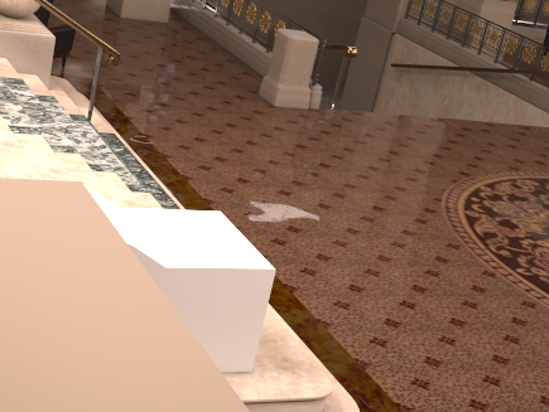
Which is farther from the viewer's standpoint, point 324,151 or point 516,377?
point 324,151

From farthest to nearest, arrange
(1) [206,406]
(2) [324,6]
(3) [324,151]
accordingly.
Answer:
(2) [324,6] > (3) [324,151] > (1) [206,406]

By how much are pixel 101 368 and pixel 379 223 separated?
560 cm

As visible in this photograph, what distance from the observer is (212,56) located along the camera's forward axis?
14.5 meters

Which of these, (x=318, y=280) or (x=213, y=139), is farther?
(x=213, y=139)

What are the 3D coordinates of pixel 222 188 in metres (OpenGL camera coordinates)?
(-0.46, 0.15, -9.77)

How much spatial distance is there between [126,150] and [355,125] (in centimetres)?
380

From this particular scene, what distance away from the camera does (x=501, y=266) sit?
9.46 metres

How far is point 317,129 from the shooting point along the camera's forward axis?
12260 millimetres

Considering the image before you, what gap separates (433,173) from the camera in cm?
1161

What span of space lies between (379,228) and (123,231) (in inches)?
162

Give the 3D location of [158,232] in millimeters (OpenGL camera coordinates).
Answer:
(-664, -153, -6330)

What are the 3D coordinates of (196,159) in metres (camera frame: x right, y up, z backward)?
(-0.73, 0.43, -10.36)

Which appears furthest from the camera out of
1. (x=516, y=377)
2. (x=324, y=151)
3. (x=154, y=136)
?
(x=324, y=151)

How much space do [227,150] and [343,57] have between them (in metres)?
2.75

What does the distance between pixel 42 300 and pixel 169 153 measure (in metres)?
5.56

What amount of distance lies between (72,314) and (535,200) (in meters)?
7.58

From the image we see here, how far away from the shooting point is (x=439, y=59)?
1787cm

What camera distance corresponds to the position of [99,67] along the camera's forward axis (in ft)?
32.3

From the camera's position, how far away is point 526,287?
9115mm

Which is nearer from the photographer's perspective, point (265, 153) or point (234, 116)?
point (265, 153)

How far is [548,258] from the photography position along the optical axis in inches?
390

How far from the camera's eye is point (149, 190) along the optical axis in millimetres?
8873
